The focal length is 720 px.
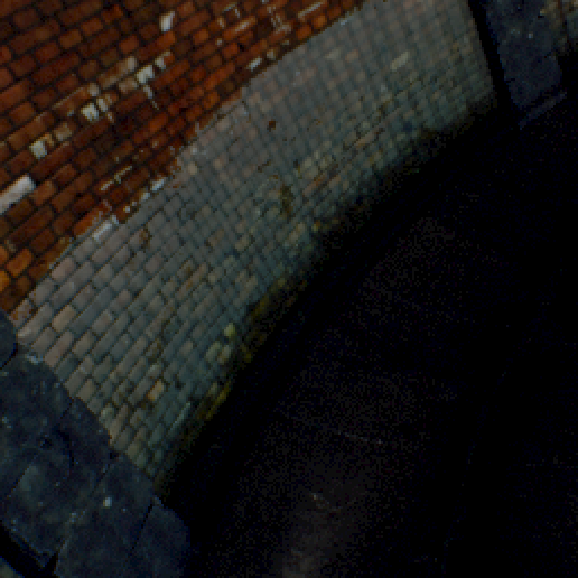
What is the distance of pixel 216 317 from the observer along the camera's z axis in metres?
4.85

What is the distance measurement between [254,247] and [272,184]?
0.49 meters

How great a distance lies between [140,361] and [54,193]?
1051 mm

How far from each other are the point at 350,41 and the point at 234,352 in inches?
103

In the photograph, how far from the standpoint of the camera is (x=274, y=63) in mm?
5177

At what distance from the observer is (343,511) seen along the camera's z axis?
4.36m

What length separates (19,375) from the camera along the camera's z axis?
11.1ft

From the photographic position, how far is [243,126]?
198 inches

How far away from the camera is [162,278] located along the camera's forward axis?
4509 mm

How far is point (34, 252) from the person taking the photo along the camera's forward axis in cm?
381

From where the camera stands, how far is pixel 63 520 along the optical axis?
347 centimetres

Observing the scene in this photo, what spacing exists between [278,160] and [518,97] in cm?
270

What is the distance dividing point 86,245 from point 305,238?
1912 mm

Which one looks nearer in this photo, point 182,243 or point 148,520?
point 148,520

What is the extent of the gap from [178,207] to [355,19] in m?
2.26

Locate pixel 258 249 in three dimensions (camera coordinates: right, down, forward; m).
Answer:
(-0.18, -0.29, 5.18)

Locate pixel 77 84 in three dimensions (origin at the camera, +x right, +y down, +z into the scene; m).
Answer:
(-1.12, -1.13, 4.08)

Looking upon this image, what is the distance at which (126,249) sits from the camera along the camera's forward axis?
430 centimetres

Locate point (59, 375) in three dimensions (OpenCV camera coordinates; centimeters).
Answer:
(-111, 42, 384)
